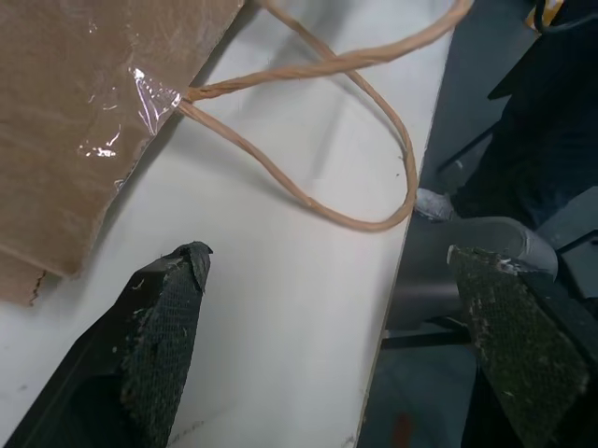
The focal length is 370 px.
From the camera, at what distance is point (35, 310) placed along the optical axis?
0.09 metres

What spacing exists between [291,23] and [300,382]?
162 mm

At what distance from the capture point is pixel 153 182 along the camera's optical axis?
0.371ft

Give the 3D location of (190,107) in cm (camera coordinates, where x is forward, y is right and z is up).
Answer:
(12.0, -3.5, 3.9)

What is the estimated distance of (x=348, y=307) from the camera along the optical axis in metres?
0.12

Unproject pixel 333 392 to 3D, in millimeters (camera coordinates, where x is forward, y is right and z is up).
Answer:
(109, 11, -50)

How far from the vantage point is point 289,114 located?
152 mm

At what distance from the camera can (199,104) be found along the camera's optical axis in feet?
0.43

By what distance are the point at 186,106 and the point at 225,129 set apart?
14mm

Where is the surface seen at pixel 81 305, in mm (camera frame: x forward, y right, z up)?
(92, -54, -20)

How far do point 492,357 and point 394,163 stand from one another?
0.10 meters

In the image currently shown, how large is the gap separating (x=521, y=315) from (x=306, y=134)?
10.4 cm

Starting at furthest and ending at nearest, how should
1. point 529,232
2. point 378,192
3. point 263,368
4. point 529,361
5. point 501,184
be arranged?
point 501,184 > point 529,232 > point 378,192 > point 263,368 > point 529,361

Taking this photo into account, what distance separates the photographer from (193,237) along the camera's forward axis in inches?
4.45

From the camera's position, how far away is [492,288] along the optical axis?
8.3 centimetres

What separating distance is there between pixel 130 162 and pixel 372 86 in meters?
0.12

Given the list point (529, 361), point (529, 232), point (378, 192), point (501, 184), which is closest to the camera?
point (529, 361)

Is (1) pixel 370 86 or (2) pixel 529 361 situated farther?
(1) pixel 370 86

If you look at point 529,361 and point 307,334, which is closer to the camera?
point 529,361

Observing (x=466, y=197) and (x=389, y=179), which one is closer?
(x=389, y=179)

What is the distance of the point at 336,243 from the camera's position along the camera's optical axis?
13.4 cm

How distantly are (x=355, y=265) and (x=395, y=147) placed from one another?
67 mm

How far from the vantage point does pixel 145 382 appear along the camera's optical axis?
6.6 centimetres
